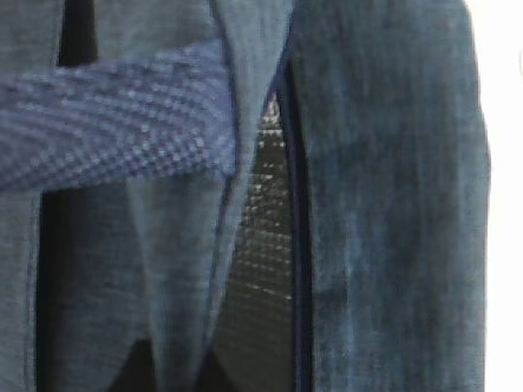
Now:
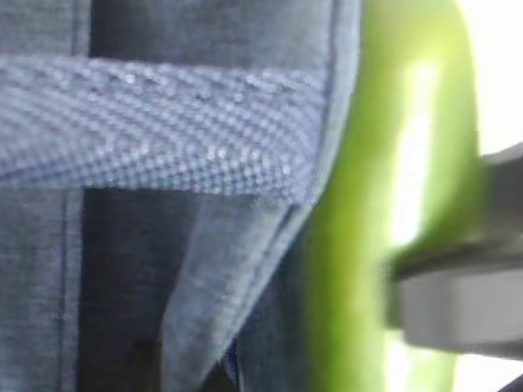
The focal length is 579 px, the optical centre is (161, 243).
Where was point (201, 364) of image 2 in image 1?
on the gripper
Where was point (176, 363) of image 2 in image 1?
on the gripper
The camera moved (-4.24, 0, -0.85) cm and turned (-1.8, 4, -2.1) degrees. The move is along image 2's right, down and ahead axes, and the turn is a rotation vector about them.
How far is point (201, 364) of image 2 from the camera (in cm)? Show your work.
In image 1: it moves with the camera, so can't triangulate
Depth ≈ 10.4 cm
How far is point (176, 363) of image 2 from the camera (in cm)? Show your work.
In image 1: it moves with the camera, so can't triangulate
Depth ≈ 10.5 cm
